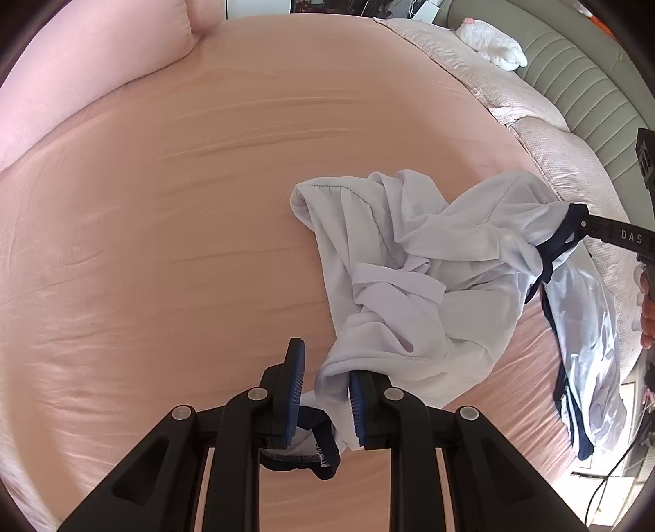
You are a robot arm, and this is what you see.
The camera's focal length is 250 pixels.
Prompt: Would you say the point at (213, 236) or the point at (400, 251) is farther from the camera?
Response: point at (213, 236)

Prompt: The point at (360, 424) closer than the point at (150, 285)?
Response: Yes.

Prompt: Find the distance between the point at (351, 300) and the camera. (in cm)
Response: 17.9

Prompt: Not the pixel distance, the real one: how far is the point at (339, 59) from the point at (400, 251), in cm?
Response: 41.4

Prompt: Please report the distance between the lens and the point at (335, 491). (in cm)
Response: 14.4

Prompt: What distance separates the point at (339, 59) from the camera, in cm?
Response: 33.5

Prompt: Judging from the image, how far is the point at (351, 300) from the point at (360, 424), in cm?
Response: 11.4

